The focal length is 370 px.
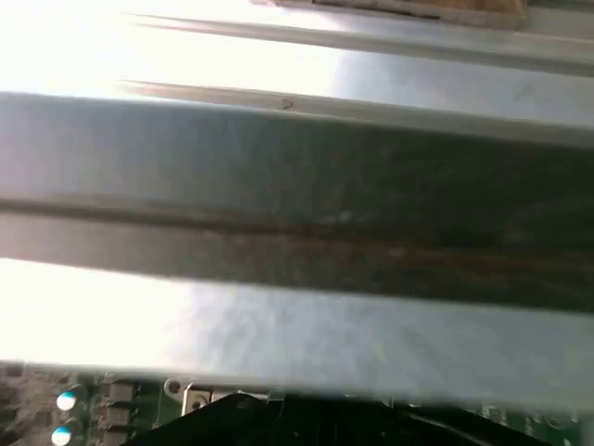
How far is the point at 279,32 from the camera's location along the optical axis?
210mm

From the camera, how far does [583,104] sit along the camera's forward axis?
0.694 ft

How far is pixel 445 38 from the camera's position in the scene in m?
0.212

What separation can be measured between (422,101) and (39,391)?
0.244m

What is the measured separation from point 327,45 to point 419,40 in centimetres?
5.3

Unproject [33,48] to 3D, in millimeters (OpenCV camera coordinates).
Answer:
(-150, -102, 209)

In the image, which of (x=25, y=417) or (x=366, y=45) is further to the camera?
(x=366, y=45)

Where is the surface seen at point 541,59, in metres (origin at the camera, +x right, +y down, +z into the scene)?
(0.144, -0.098, 0.213)

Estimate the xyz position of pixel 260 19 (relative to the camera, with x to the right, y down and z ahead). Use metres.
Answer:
(-0.020, -0.119, 0.211)

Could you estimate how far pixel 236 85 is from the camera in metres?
0.208

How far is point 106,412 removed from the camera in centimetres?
16.6

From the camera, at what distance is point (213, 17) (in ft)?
0.691

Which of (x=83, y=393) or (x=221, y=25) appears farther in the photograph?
(x=221, y=25)

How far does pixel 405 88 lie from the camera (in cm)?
20.9

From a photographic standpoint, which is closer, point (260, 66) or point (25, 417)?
point (25, 417)

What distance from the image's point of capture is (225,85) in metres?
0.208

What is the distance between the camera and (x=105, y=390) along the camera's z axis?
167 millimetres

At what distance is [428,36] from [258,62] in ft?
0.326

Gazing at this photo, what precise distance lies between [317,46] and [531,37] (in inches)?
4.94

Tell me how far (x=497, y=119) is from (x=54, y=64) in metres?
0.256

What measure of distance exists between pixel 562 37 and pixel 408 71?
9.5cm
